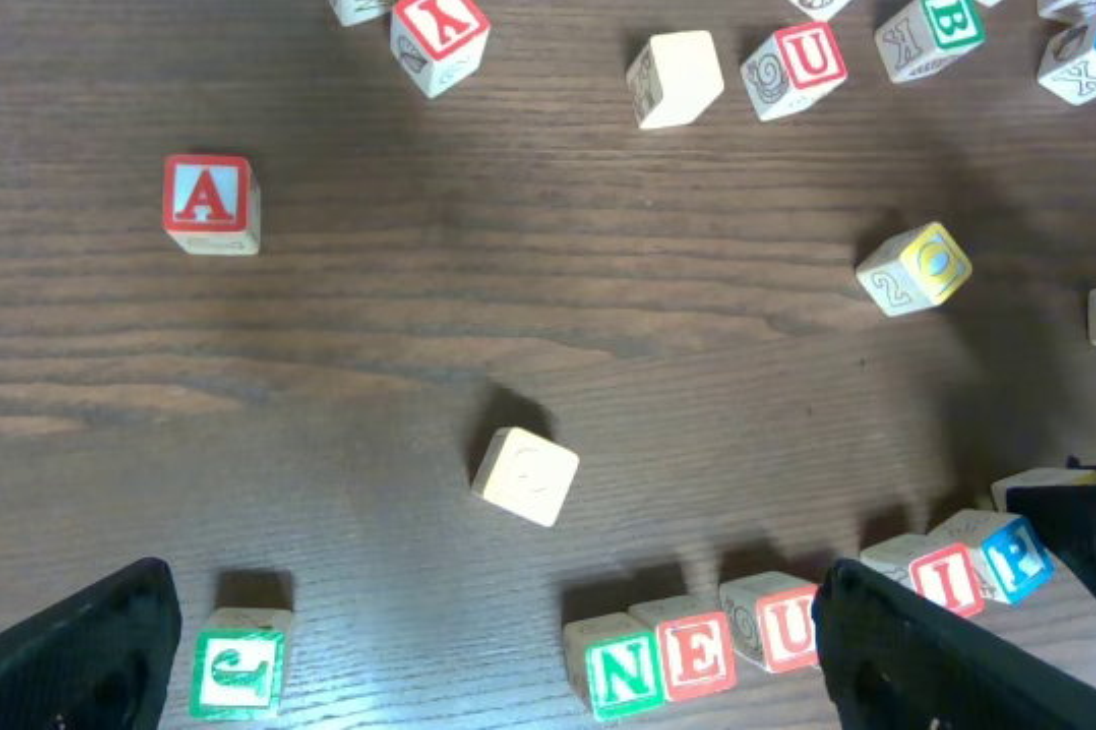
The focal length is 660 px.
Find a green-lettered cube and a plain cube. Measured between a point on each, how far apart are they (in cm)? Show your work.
Green-lettered cube: at (611, 645), depth ≈ 25.1 cm
Plain cube: at (674, 78), depth ≈ 28.8 cm
Difference in the image plane ≈ 23.5 cm
Depth difference = 28.8 − 25.1 = 3.7 cm
Total distance = √(difference in the image plane² + depth difference²) = √(23.5² + 3.7²) = 23.8 cm
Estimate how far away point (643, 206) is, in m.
0.310
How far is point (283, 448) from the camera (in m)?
0.270
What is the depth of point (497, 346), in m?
0.290
